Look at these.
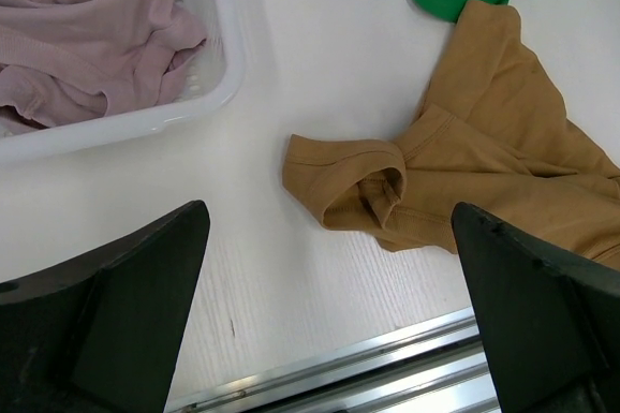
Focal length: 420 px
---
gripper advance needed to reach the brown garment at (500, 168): 15 cm
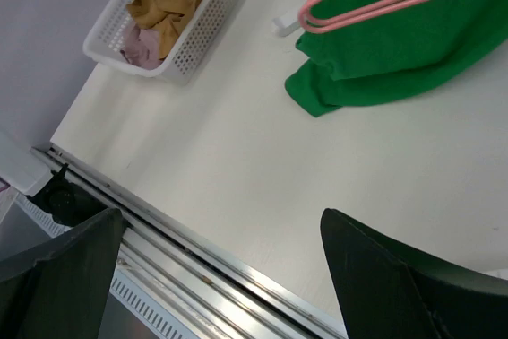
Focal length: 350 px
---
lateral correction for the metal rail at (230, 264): right
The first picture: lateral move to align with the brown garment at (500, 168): 14 cm right
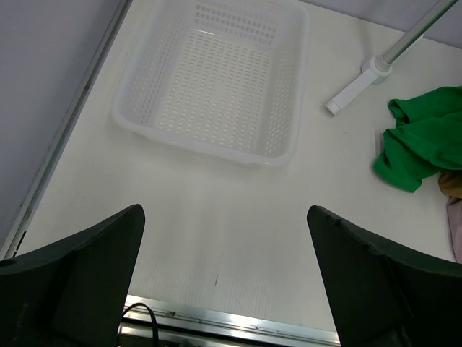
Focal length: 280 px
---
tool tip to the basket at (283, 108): 35 cm
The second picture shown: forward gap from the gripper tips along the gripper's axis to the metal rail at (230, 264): 15 cm
